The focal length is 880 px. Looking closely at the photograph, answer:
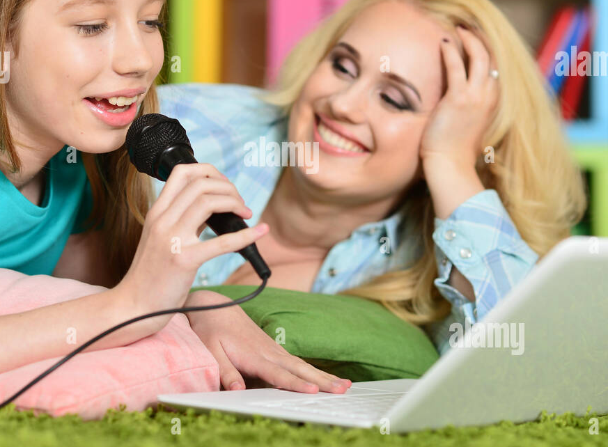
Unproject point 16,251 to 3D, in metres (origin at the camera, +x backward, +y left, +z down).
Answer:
(-1.15, 0.38, 0.04)

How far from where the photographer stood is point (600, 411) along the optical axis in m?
0.88

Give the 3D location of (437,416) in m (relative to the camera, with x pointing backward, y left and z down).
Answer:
(-0.71, -0.11, 0.15)

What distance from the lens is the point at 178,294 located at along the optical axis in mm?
845

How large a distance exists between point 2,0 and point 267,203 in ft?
2.48

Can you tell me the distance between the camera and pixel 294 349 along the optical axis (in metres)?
1.06

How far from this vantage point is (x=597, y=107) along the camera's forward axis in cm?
223

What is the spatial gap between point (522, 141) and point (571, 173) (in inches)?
7.1

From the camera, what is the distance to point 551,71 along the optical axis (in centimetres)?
229

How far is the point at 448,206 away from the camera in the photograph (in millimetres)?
1410

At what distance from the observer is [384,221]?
156cm

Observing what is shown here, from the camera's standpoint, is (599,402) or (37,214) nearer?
(599,402)

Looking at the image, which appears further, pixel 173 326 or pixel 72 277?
pixel 72 277

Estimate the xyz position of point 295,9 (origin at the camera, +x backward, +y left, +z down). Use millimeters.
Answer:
(-2271, 22, -559)

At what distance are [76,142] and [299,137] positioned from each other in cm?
56

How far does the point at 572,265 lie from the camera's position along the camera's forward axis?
2.10ft

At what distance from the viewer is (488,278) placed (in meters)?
1.34

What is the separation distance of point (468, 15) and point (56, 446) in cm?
118

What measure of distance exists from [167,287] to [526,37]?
1960 mm

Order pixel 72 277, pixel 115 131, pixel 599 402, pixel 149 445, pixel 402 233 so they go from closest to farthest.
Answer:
pixel 149 445 < pixel 599 402 < pixel 115 131 < pixel 72 277 < pixel 402 233

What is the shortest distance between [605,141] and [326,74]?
40.6 inches

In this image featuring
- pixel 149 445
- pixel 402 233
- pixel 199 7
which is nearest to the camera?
pixel 149 445

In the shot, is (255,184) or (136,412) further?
(255,184)
